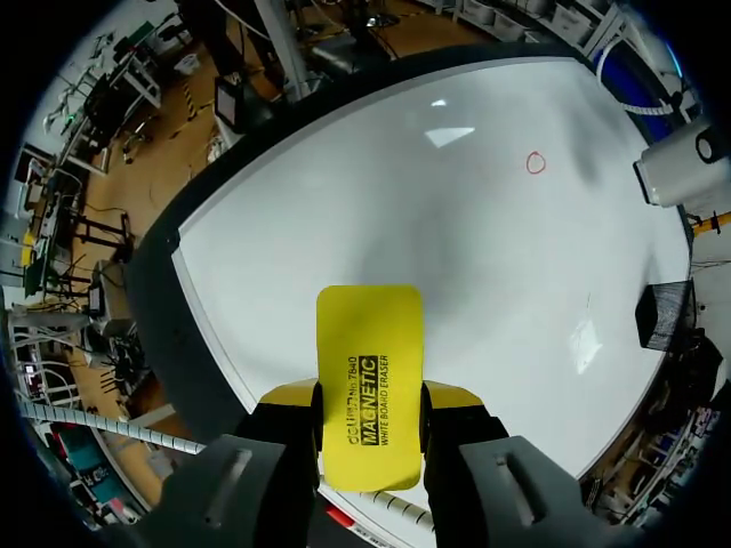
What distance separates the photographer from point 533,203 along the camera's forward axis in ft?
0.62

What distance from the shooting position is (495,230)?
0.621ft

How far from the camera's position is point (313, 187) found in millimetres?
199

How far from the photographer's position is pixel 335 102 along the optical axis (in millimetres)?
209

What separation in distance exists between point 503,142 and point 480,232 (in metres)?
0.11

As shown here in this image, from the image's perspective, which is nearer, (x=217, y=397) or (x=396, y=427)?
(x=396, y=427)

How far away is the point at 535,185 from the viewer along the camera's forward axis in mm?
191

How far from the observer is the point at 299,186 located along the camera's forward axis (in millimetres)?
200

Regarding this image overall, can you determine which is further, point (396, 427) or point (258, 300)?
point (258, 300)

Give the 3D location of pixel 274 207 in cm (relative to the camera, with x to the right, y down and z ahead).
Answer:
(-8.8, -6.6, 20.0)

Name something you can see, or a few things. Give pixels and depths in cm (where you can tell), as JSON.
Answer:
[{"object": "probe", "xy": [682, 171]}, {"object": "eraser", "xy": [368, 365], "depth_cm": 9.4}]

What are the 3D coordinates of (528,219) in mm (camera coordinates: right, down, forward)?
(148, -56, 188)

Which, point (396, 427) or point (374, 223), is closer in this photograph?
point (396, 427)

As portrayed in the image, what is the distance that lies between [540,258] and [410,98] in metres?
0.21

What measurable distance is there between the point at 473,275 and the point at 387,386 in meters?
0.13

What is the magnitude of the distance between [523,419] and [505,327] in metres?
0.10

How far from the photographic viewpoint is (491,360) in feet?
0.59

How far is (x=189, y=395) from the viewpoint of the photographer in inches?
7.66
